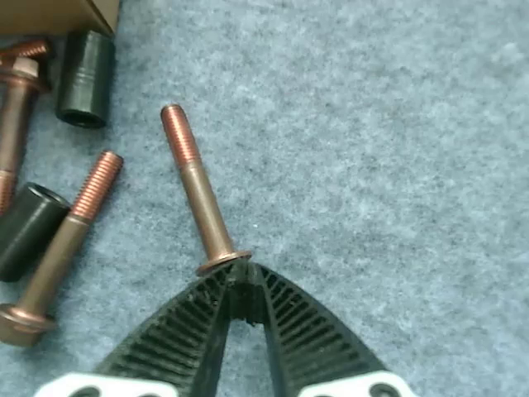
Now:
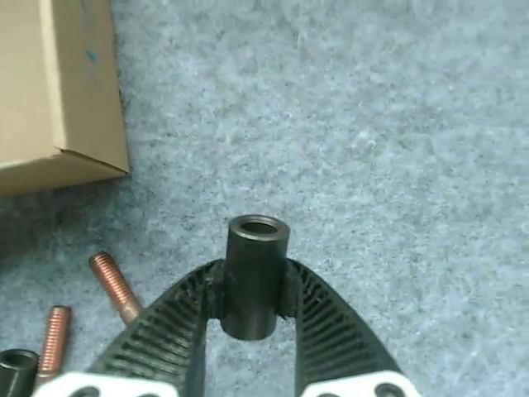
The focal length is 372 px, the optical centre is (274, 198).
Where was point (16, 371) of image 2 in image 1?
[43, 202]
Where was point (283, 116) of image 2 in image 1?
[416, 12]
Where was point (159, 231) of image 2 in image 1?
[245, 102]
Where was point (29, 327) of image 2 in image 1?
[69, 171]
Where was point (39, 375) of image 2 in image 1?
[68, 218]
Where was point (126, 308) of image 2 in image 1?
[189, 168]
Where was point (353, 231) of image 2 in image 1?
[472, 154]
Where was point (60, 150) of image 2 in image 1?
out of view
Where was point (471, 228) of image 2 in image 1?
out of view
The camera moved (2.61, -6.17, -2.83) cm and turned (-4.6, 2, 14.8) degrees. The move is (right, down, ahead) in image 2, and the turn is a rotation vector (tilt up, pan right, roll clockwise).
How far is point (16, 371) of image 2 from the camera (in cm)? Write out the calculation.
Same point in image 1: (43, 202)
Lens distortion: small
With the camera's turn undone = (43, 202) rotated by (4.6, -2, -14.8) degrees = (31, 234)
Shift in y = 234 − 371 = -137 px
Pixels from centre = 234 − 198 = 36 px
Depth = (focal length × move down − pixels from centre × move ahead) / shift = (372 × (-6.17) − 36 × (-2.83)) / (-137) = (-2295.24 − (-101.88)) / (-137) = -2193.36 / (-137) = 16.0 cm
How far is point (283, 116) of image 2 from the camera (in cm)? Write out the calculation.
Same point in image 1: (416, 12)
Lens distortion: small
With the camera's turn undone = (416, 12) rotated by (4.6, -2, -14.8) degrees = (350, -55)
Shift in y = -55 − 116 = -171 px
Pixels from centre = -55 − 198 = -253 px
Depth = (focal length × move down − pixels from centre × move ahead) / shift = (372 × (-6.17) − (-253) × (-2.83)) / (-171) = (-2295.24 − 715.99) / (-171) = -3011.23 / (-171) = 17.6 cm
